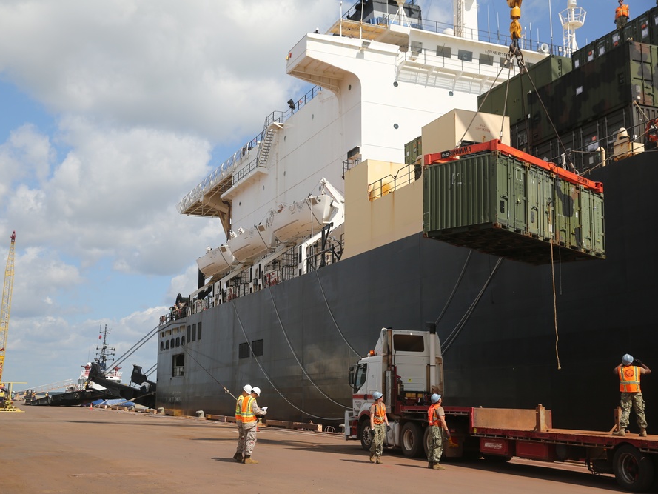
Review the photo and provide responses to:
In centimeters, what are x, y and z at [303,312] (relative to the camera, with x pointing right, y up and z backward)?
(-79, -203, -2191)

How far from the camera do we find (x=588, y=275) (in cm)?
1238

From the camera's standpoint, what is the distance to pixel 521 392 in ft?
43.6

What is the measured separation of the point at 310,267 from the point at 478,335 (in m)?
9.37

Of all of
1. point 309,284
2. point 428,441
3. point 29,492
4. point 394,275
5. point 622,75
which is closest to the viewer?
point 29,492

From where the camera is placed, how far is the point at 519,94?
1812 cm

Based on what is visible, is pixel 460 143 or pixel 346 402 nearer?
pixel 460 143

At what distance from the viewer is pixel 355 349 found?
18.9m

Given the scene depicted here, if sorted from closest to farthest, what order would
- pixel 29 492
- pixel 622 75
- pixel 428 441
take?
pixel 29 492 < pixel 428 441 < pixel 622 75

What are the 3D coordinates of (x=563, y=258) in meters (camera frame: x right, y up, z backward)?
(4.07, -0.21, -12.30)

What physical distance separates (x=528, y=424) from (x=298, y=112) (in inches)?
752

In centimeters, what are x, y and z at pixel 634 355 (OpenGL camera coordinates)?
(484, -172, -1124)

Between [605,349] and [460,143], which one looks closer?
[605,349]

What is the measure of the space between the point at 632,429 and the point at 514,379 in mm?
2702

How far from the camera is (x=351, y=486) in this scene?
28.9 ft

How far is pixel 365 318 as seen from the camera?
18.6 metres

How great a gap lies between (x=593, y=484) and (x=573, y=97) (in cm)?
890

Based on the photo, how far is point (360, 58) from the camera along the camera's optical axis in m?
23.7

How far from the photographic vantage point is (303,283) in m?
22.1

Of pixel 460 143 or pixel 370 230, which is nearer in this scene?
pixel 460 143

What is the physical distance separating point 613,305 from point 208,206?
29.1 m

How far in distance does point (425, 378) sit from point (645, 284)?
16.4ft

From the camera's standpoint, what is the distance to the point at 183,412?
33.0 metres
